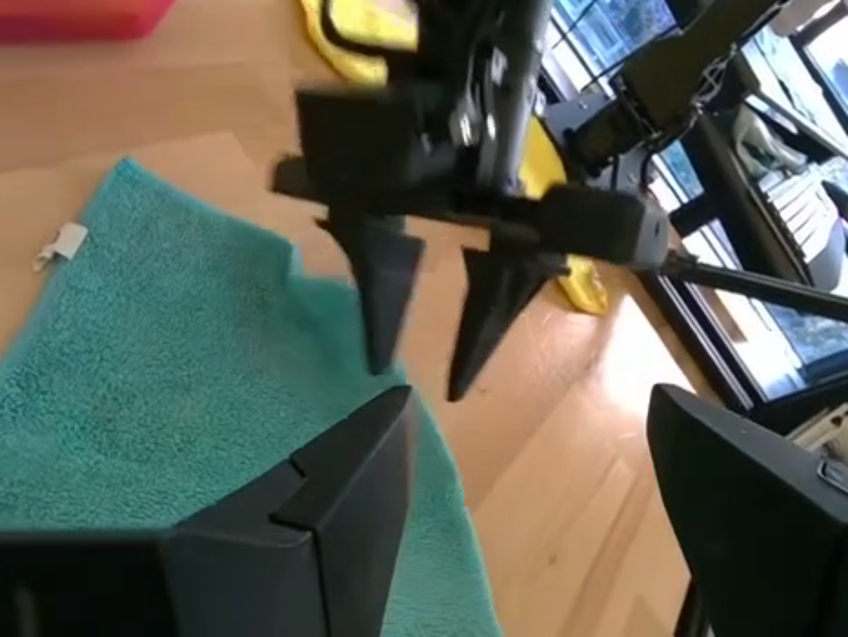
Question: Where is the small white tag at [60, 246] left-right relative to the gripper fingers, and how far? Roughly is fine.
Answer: 20 cm left.

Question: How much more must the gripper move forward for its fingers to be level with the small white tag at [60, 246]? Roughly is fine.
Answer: Approx. 17 cm.

